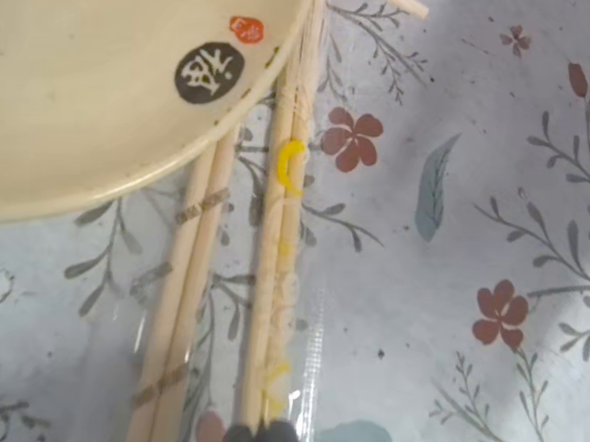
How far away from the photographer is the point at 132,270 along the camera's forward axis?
0.121 metres

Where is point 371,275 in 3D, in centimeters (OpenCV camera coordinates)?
(1.9, 1.2, 14.1)

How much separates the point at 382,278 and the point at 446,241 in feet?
0.072

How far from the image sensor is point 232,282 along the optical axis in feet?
0.421

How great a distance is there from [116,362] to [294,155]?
61 millimetres

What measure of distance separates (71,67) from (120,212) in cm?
3.3

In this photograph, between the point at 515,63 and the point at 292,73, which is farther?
the point at 515,63

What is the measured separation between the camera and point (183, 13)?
125 millimetres

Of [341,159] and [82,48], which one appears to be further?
[341,159]

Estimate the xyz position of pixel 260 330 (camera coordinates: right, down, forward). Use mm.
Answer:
(-9, 23, 129)

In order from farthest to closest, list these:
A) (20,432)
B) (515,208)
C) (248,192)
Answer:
1. (515,208)
2. (248,192)
3. (20,432)

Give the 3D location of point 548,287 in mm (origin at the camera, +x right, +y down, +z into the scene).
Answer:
(72, 17, 160)

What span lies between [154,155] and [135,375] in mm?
45

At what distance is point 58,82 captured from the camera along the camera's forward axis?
116 millimetres

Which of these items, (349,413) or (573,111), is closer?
(349,413)

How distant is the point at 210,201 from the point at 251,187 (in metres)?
0.011

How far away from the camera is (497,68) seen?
0.528 ft

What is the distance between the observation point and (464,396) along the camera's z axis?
14.7cm

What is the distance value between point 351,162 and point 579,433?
9.5 centimetres

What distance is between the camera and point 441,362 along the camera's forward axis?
0.146 m

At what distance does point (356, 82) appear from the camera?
0.144 meters

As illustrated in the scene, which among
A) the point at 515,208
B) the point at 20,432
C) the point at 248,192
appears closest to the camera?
the point at 20,432

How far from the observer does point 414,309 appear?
0.144 metres
